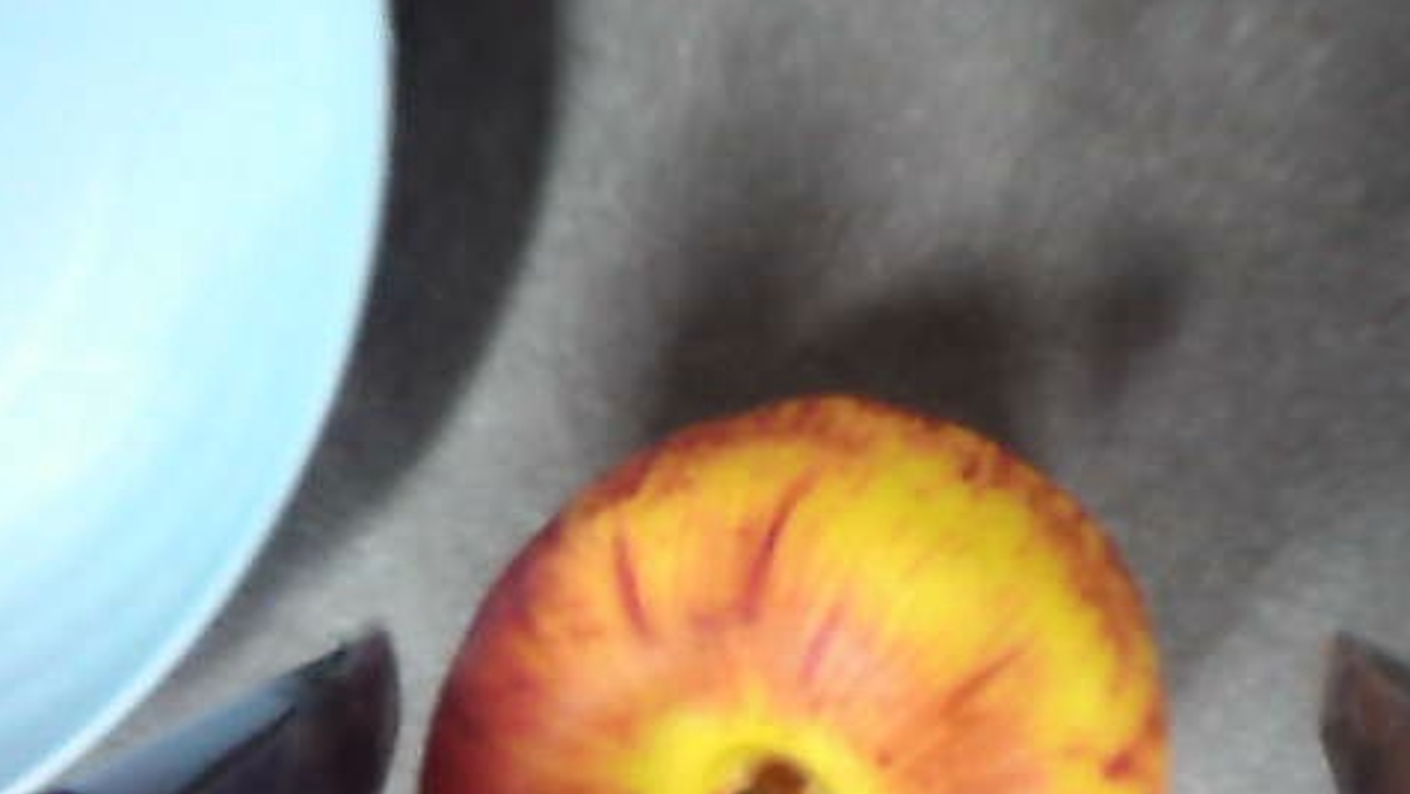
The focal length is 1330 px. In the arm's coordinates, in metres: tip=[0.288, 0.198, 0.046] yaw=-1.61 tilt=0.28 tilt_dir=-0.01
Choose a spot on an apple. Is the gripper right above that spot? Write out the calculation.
Apple: at (801, 745)
Spot straight below the gripper: (866, 671)
Gap right in the image: about -0.005 m
Gap up in the image: about 0.002 m
Image right, in the arm's axes = (cos(yaw), sin(yaw)) = (cos(-1.61), sin(-1.61)) = (-0.039, -0.999)
Image up, in the arm's axes = (-sin(yaw), cos(yaw)) = (0.999, -0.039)
Move = gap right * image right + gap up * image up = -0.005 * (-0.039, -0.999) + 0.002 * (0.999, -0.039) = (0.002, 0.005) m
New position = tip + move = (0.288, 0.198) + (0.002, 0.005) = (0.290, 0.203) m
Distance to move = sqrt(0.002^2 + 0.005^2) = 0.005 m
Lined up (within 0.02 m)? 0.005 < 0.02, so yes
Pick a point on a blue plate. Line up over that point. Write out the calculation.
Blue plate: at (78, 211)
Spot straight below the gripper: (866, 671)
Gap right in the image: about -0.093 m
Gap up in the image: about 0.046 m
Image right, in the arm's axes = (cos(yaw), sin(yaw)) = (cos(-1.61), sin(-1.61)) = (-0.039, -0.999)
Image up, in the arm's axes = (-sin(yaw), cos(yaw)) = (0.999, -0.039)
Move = gap right * image right + gap up * image up = -0.093 * (-0.039, -0.999) + 0.046 * (0.999, -0.039) = (0.050, 0.091) m
New position = tip + move = (0.288, 0.198) + (0.050, 0.091) = (0.338, 0.289) m
Distance to move = sqrt(0.050^2 + 0.091^2) = 0.104 m
Lined up before moving (within 0.02 m)? 0.104 >= 0.02, so no
